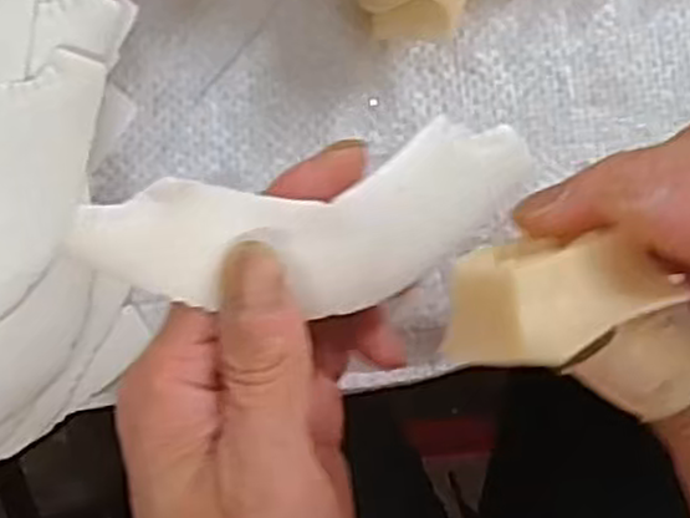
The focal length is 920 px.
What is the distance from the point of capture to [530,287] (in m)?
0.163

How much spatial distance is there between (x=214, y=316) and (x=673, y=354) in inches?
3.84

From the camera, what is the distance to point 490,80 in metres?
0.288

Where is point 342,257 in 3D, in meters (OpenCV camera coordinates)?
(-0.001, -0.001, 0.220)

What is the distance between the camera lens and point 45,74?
24.4 centimetres

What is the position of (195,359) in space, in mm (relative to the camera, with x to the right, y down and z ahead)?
(-35, 23, 211)

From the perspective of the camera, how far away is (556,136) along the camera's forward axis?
28.6cm

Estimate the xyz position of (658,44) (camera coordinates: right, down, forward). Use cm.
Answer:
(9.6, -6.7, 28.8)

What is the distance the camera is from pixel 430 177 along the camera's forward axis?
0.228 meters

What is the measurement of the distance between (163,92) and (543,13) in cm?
12.2

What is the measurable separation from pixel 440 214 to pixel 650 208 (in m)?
0.075

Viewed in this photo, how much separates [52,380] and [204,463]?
9.0 centimetres

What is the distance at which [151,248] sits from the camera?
197 mm

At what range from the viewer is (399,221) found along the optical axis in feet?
0.739

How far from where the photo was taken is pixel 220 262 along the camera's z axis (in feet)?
0.674

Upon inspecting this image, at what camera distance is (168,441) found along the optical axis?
0.677ft
